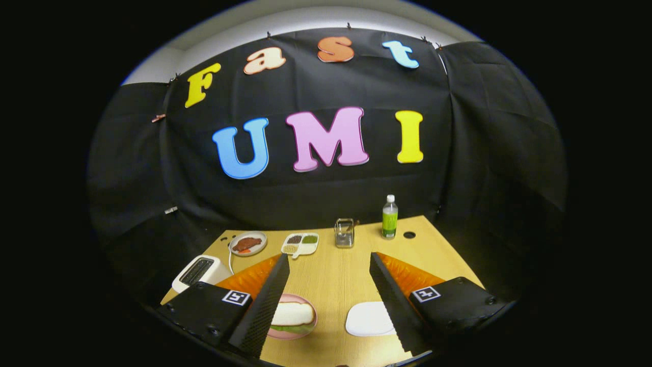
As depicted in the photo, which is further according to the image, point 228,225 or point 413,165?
point 228,225

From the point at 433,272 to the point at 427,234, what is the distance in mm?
216

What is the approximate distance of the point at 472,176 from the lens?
0.639 metres

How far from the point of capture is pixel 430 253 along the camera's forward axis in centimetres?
46.5

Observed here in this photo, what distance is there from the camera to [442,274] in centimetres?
35.2

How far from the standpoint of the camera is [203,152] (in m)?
0.702

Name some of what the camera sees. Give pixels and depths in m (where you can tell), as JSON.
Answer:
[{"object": "white toaster", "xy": [201, 271], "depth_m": 0.297}, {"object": "pink plate", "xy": [315, 317]}, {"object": "worktop", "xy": [336, 275], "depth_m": 0.477}, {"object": "round dish", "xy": [248, 243], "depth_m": 0.661}, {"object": "green-label bottle", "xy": [389, 217], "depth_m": 0.565}, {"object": "clear glass container", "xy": [344, 233]}]

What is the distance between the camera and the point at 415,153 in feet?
2.338

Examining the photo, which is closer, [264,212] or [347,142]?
[347,142]

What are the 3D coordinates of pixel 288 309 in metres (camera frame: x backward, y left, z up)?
(-0.331, 0.114, -0.372)

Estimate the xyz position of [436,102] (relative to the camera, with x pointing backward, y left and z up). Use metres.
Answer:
(-0.618, -0.547, 0.519)

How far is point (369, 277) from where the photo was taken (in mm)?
446

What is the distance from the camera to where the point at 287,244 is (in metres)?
0.658

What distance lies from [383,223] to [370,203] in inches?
8.12

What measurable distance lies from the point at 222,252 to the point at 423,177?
42.04 inches

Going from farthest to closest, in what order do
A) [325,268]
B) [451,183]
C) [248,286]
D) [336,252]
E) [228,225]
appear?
[228,225]
[451,183]
[336,252]
[325,268]
[248,286]

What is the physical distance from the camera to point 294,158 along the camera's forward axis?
71.9 centimetres

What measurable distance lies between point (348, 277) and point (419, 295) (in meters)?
0.469
